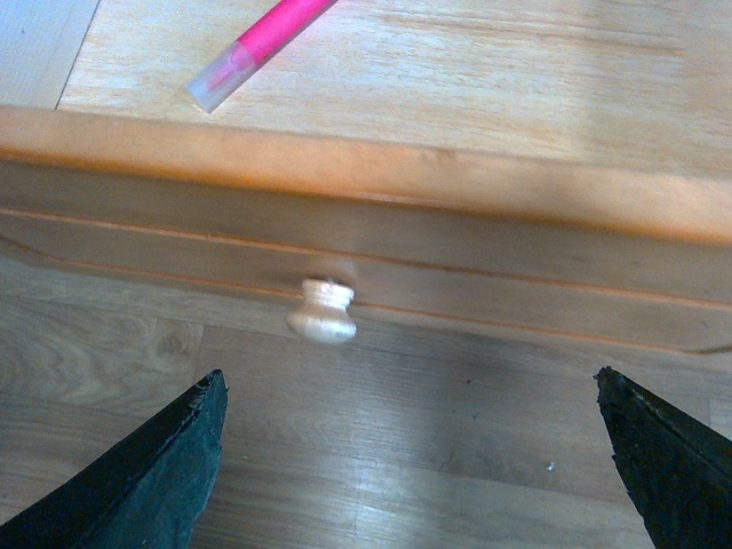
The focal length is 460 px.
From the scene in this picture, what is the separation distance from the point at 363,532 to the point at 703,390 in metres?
0.356

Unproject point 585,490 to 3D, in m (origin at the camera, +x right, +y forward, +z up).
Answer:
(0.205, 0.424, -0.197)

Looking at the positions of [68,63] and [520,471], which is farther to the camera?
[520,471]

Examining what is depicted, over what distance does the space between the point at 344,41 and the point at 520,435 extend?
381 mm

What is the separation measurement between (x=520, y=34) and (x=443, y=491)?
0.388 m

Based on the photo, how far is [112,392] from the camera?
49.0 centimetres

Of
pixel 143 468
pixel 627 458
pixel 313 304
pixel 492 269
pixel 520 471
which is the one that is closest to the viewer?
pixel 143 468

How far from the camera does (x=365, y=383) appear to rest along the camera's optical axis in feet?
1.538

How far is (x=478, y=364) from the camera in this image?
0.464 meters

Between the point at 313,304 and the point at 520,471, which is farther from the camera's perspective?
the point at 520,471

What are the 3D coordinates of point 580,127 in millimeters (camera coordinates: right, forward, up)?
(96, 202, 68)

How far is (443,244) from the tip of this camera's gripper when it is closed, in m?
0.034

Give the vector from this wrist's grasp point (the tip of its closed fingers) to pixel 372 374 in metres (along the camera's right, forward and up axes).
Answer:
(-0.002, 0.370, -0.075)

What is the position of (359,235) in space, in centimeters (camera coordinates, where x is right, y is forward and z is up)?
(-0.2, 11.2, 1.1)

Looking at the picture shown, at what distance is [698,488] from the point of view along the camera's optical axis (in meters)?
0.073

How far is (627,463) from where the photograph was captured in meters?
0.090

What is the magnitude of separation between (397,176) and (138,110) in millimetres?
190

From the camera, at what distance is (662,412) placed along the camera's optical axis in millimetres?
83

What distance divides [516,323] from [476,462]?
310mm

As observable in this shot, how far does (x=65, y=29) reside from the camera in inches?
8.89

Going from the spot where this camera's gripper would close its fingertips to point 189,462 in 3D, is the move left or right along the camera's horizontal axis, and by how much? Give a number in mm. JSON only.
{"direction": "left", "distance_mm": 40}

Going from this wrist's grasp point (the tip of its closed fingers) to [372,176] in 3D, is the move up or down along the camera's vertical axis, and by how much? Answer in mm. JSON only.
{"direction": "up", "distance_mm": 43}

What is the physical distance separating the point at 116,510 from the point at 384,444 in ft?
1.355

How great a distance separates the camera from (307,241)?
0.124m

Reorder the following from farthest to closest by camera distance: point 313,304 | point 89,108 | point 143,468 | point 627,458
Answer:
point 89,108 > point 313,304 > point 627,458 > point 143,468

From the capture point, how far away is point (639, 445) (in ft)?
0.282
